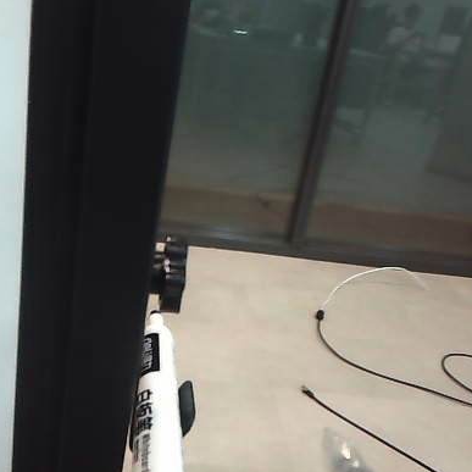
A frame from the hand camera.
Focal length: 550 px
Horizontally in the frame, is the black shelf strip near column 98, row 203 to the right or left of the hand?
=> left
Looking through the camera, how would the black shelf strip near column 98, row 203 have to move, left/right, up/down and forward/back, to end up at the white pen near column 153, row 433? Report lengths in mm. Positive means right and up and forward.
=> (12, -64, 26)
